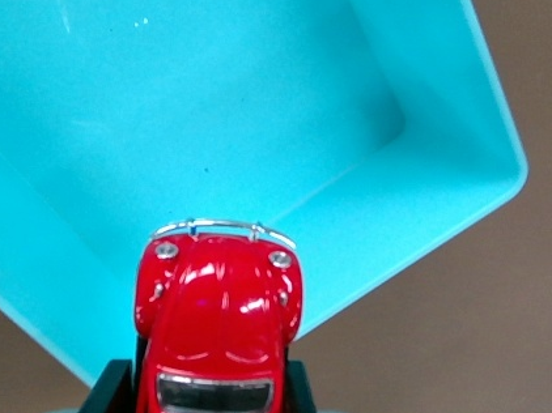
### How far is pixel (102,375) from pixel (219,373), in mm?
43 mm

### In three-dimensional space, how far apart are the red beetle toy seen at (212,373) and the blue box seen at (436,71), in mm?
194 mm

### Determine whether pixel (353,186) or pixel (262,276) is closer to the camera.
pixel (262,276)

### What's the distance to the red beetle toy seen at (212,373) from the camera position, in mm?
121 mm

